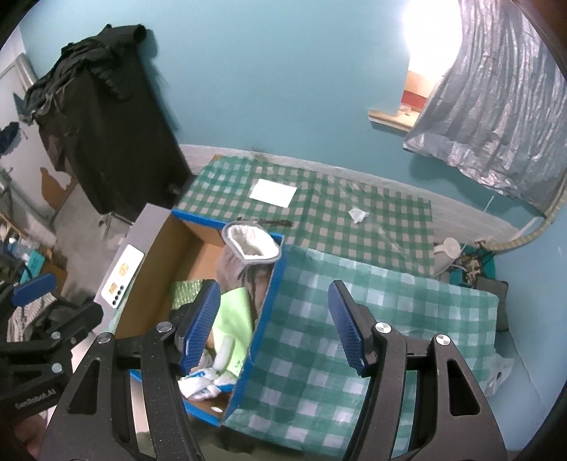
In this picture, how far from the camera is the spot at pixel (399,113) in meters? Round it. Approximately 0.63 m.
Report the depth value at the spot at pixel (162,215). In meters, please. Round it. The depth is 0.52 m.
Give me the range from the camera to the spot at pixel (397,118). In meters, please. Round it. 0.62 m from the camera.
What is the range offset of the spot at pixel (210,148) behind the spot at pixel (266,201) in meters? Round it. Approximately 0.16 m.
